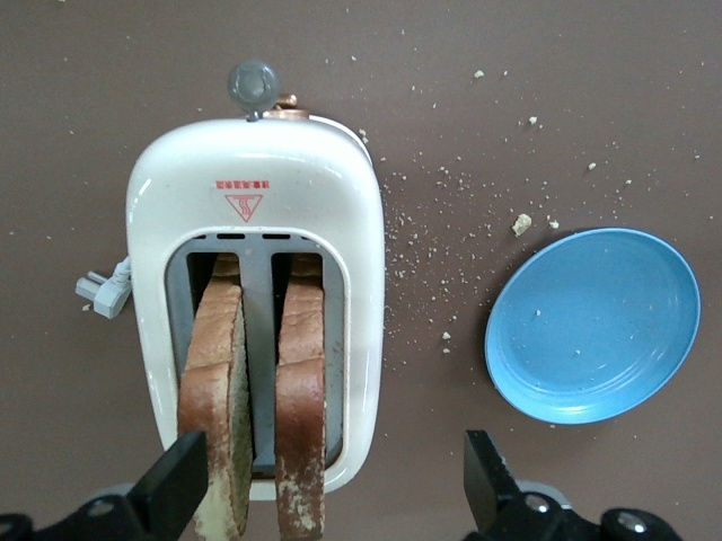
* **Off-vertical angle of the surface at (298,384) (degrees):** 36
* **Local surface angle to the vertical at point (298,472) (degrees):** 82
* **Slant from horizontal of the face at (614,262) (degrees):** 11
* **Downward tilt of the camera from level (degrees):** 71
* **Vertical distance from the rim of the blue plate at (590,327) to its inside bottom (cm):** 2.1
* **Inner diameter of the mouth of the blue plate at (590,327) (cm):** 18.9
